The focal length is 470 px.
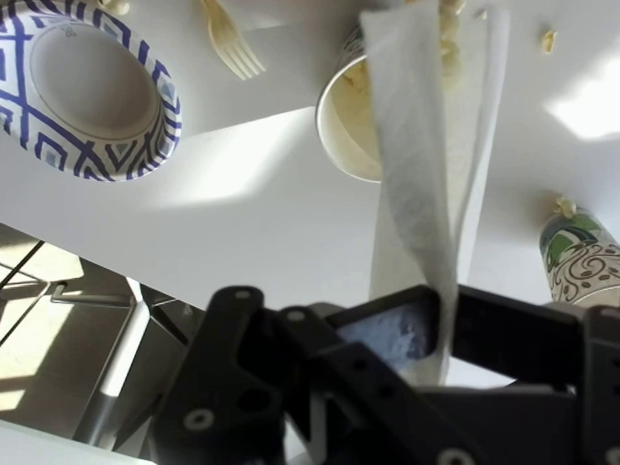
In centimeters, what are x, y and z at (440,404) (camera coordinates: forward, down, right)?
(8.2, 3.0, 2.3)

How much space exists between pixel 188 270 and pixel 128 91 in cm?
21.5

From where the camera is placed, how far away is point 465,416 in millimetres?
76

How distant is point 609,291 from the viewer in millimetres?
357

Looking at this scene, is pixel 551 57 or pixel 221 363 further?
pixel 551 57

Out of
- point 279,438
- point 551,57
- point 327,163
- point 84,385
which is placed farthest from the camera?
point 84,385

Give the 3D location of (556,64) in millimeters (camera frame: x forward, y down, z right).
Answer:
(360, -131, 192)

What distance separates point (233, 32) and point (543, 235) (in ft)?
1.12

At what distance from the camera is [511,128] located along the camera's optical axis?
0.40 meters

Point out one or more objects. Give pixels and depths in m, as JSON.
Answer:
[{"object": "bowl", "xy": [94, 84], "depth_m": 0.406}, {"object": "cup", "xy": [332, 130], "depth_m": 0.311}]

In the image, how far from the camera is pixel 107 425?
1391mm

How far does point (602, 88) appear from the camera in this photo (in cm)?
36.9

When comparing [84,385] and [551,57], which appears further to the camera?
[84,385]

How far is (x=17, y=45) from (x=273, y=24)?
0.19 meters

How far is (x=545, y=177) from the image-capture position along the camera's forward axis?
0.43 metres

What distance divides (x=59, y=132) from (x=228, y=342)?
1.284 feet

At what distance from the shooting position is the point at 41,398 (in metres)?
2.24

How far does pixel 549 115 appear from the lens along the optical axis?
388 mm
